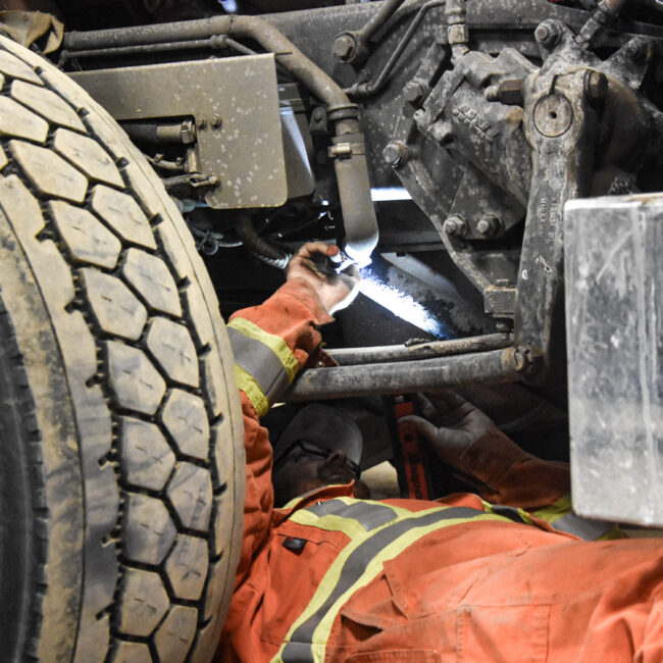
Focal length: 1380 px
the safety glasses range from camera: 220 cm
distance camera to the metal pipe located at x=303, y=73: 201 cm
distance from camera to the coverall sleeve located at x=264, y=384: 191 cm
